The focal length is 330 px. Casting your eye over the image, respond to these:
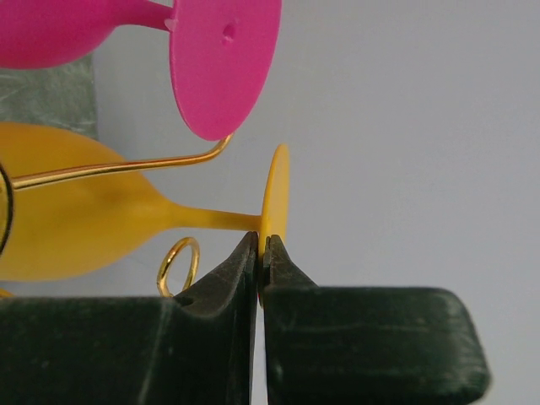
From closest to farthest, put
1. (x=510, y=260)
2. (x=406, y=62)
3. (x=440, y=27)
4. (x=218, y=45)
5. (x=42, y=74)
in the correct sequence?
(x=218, y=45) → (x=440, y=27) → (x=406, y=62) → (x=510, y=260) → (x=42, y=74)

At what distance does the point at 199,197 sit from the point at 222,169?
6.2 centimetres

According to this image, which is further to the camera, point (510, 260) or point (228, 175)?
point (228, 175)

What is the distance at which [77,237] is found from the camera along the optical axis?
0.469 feet

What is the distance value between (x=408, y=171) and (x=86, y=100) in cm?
44.2

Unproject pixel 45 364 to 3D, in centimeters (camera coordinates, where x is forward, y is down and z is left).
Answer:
(3.2, 1.6, 2.3)

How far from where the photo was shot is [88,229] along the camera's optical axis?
0.470 ft

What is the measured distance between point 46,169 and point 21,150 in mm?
14

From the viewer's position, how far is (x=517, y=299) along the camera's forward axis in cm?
37.3

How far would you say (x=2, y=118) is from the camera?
14.76 inches

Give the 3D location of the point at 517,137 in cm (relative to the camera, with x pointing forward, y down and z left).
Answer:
(31.4, -5.9, -23.1)

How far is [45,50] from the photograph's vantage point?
13.9cm

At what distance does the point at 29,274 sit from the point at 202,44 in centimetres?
13.5

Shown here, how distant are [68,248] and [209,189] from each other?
0.326 metres

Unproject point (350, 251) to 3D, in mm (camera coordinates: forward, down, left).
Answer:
(423, 66, -95)

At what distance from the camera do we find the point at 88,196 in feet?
0.467

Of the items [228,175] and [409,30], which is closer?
[409,30]

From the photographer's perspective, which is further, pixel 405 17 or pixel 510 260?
pixel 510 260

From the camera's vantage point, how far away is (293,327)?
34 mm

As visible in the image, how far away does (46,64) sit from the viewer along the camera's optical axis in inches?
5.95

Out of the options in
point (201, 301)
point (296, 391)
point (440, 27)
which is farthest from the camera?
point (440, 27)

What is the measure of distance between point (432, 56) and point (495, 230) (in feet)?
0.641

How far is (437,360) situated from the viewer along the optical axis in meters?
0.032
